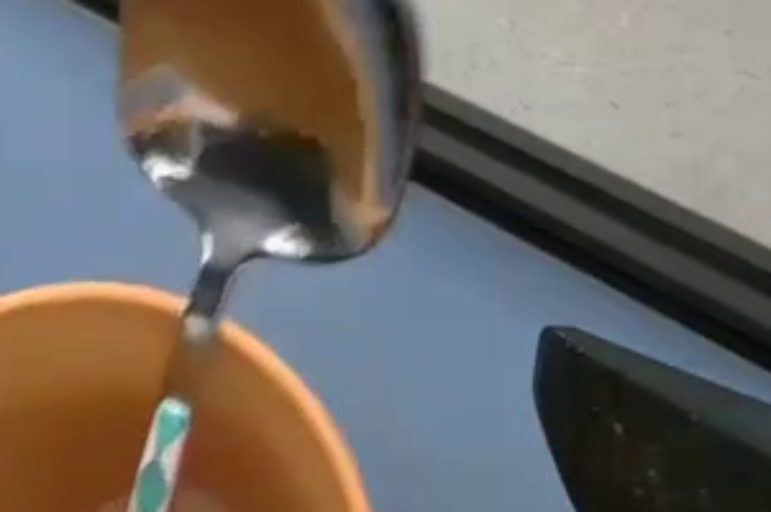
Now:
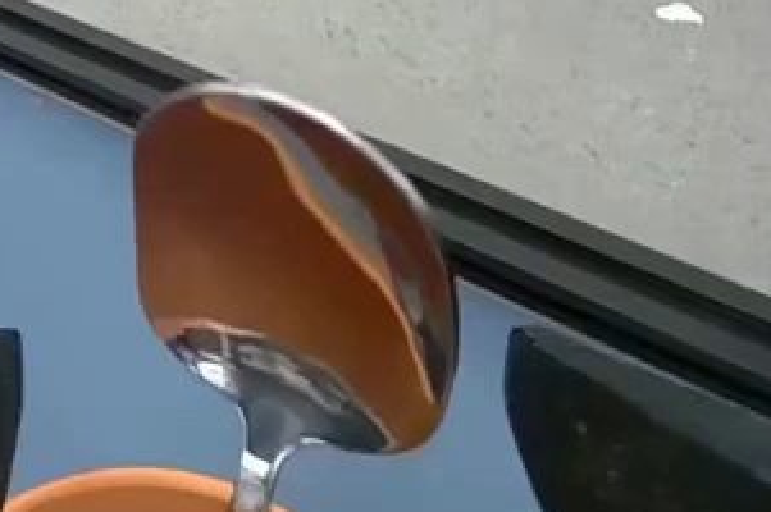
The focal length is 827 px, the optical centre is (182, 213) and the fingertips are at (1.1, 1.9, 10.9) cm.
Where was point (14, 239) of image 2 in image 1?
out of view
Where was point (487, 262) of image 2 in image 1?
[436, 162]
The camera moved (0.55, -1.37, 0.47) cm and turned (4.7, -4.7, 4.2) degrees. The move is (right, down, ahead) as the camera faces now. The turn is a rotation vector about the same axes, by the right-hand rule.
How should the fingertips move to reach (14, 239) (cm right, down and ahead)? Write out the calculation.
Same point in image 1: out of view, so can't triangulate
Estimated depth ~ 26.0 cm
Right of the camera = (x - centre x) * depth / focal length = (14 - 182) * 26.0 / 827 = -5.3 cm
Down from the camera = (y - centre y) * depth / focal length = (239 - 213) * 26.0 / 827 = 0.8 cm
Offset = (right, down, depth) - fingertips = (-5.3, 0.8, 26.0) - (1.1, 1.9, 10.9) = (-6.4, -1.1, 15.1) cm
Would closing now pinch that exact spot? no
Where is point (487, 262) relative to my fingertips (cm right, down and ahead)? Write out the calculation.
Same point in image 1: (436, 162)
Lens distortion: small
With the camera's turn undone = (436, 162) rotated by (-4.7, 4.7, -4.2) degrees = (509, 208)
Shift in y = 208 - 262 = -54 px
Pixels from centre = 208 - 213 = -5 px
Depth = (focal length * move down - pixels from centre * move ahead) / shift = (827 * (-1.37) - (-5) * 0.47) / (-54) = (-1132.99 - (-2.35)) / (-54) = -1130.64 / (-54) = 20.9 cm
Right of the camera = (x - centre x) * depth / focal length = (487 - 182) * 20.9 / 827 = 7.7 cm
Down from the camera = (y - centre y) * depth / focal length = (262 - 213) * 20.9 / 827 = 1.2 cm
Offset = (right, down, depth) - fingertips = (7.7, 1.2, 20.9) - (1.1, 1.9, 10.9) = (6.6, -0.7, 10.0) cm
Would closing now pinch that exact spot? no
